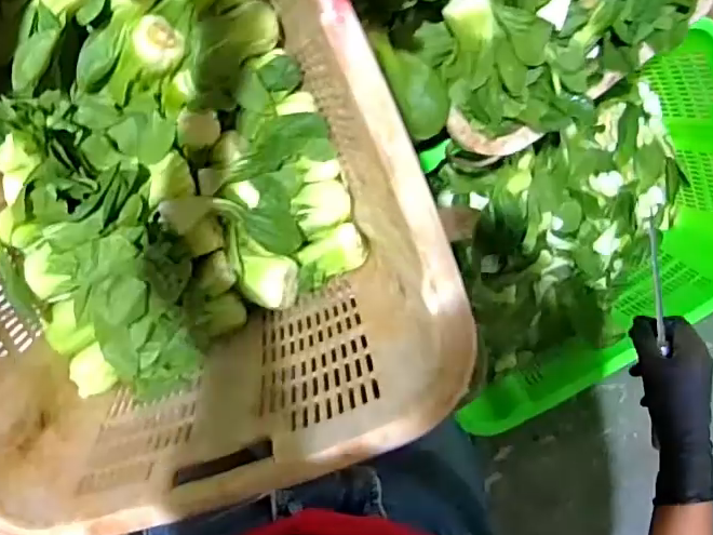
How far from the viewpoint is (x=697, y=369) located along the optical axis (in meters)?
0.483

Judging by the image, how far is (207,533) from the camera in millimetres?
478

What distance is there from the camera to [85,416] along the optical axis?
704 mm

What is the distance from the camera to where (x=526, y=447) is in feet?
3.687

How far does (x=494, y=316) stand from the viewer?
1.152 m

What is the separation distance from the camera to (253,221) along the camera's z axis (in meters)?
0.750

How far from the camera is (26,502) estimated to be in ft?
1.792
